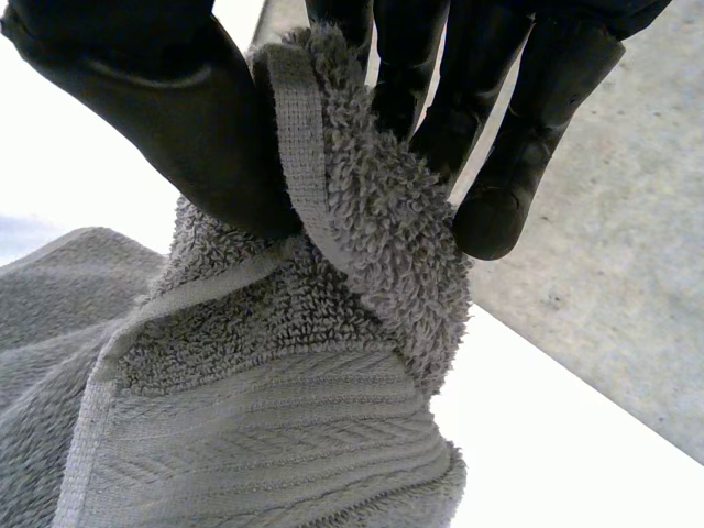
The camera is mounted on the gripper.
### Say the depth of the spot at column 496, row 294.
The spot at column 496, row 294 lies at roughly 67.2 cm from the camera.

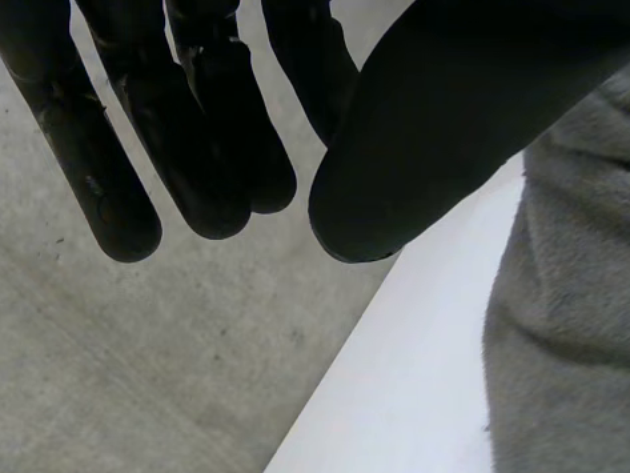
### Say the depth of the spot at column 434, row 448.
The spot at column 434, row 448 lies at roughly 53.8 cm from the camera.

